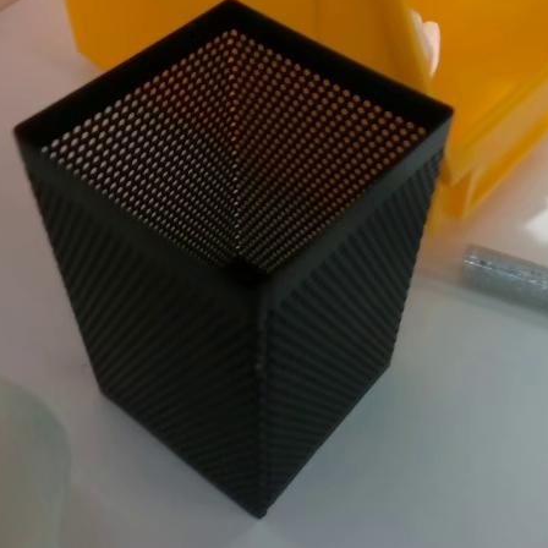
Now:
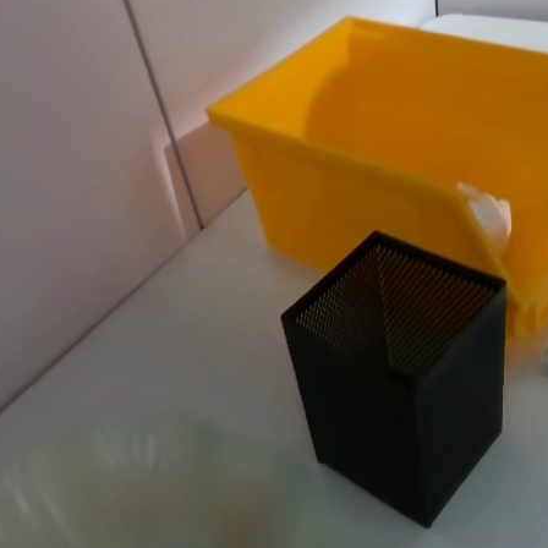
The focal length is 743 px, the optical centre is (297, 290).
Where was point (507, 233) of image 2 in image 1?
[431, 70]
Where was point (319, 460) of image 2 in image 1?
[101, 390]
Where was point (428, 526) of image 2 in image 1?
[261, 516]
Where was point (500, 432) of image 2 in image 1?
[389, 364]
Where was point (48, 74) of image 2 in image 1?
out of view
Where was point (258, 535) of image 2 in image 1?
out of view
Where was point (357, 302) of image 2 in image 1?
[184, 133]
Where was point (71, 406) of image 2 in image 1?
out of view
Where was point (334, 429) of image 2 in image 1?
[120, 349]
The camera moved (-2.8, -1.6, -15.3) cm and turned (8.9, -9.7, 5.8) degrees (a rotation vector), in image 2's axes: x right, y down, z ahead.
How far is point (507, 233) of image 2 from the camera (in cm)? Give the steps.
Same point in image 1: (431, 70)
Lens distortion: small
With the camera's turn undone = (431, 70) rotated by (-8.9, 9.7, -5.8) degrees = (541, 166)
Disparity in y = 166 - 233 = -67 px
Pixels from centre = 166 - 290 = -124 px
Depth = (focal length * move down - pixels from centre * move ahead) / disparity = (743 * (-1.6) - (-124) * (-15.3)) / (-67) = (-1188.8 - 1897.2) / (-67) = -3086 / (-67) = 46.1 cm
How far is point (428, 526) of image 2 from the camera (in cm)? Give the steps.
Same point in image 1: (261, 516)
Lens distortion: small
With the camera's turn undone = (261, 516) rotated by (-8.9, 9.7, -5.8) degrees = (420, 648)
Disparity in y = 648 - 526 = 122 px
Pixels from centre = 648 - 290 = 358 px
Depth = (focal length * move down - pixels from centre * move ahead) / disparity = (743 * (-1.6) - 358 * (-15.3)) / 122 = (-1188.8 - (-5477.4)) / 122 = 4288.6 / 122 = 35.2 cm
